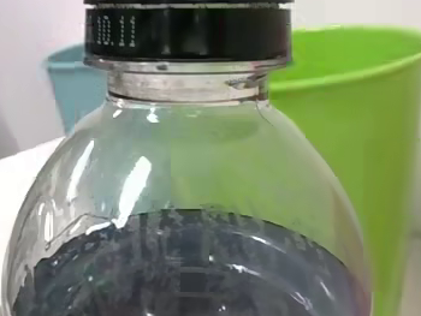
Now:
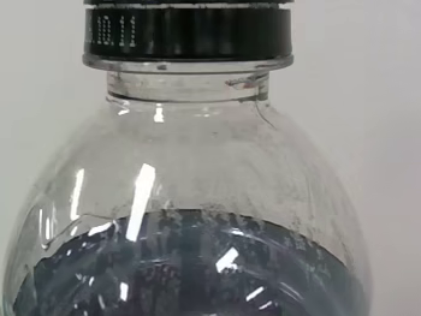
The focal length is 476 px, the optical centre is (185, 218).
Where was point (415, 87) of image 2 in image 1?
out of view
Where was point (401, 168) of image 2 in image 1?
out of view
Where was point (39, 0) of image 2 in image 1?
out of view
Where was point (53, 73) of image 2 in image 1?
out of view
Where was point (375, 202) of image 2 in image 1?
out of view
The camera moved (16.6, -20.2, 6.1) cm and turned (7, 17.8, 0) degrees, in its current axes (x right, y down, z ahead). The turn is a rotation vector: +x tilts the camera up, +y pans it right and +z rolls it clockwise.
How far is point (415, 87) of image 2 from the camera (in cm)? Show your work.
Match in image 1: out of view, so can't triangulate
Depth by eye ≈ 19.2 cm
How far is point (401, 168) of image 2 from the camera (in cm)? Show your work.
Match in image 1: out of view, so can't triangulate
Depth by eye ≈ 20.5 cm
